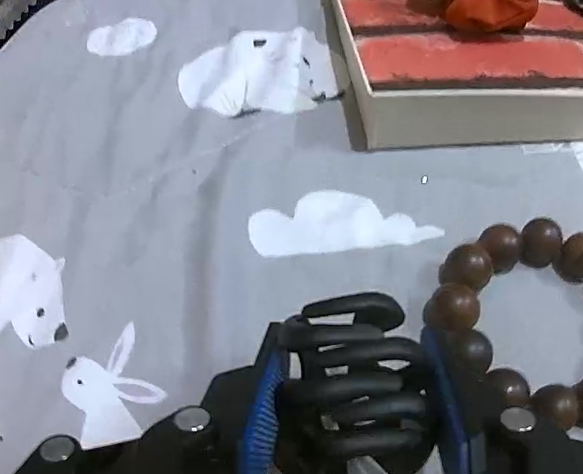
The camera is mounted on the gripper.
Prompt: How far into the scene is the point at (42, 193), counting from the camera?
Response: 0.227 m

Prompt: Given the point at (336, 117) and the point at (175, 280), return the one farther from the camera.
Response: the point at (336, 117)

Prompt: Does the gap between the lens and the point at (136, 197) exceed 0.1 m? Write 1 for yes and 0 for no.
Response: 1

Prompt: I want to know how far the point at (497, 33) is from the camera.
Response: 0.306 m

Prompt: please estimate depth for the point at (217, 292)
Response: 0.185 m

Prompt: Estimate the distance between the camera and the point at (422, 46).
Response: 0.294 m

